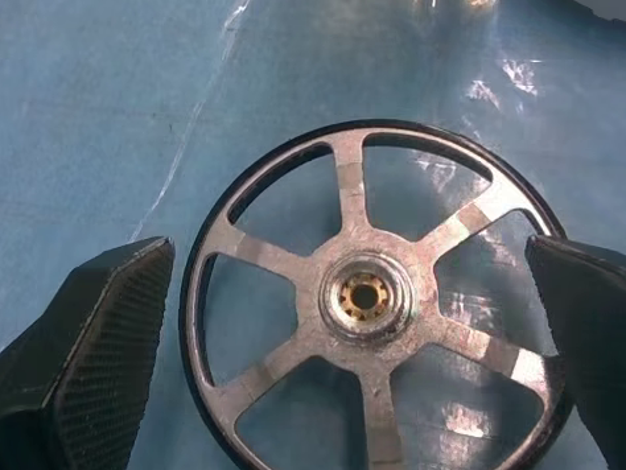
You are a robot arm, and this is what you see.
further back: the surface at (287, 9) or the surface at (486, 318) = The surface at (287, 9)
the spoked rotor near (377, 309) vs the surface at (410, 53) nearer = The spoked rotor near (377, 309)
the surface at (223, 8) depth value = 18.4 centimeters
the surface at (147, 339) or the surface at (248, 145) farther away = The surface at (248, 145)
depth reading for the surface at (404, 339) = 10.6 centimeters
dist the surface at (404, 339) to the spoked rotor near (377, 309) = 0.8 centimeters
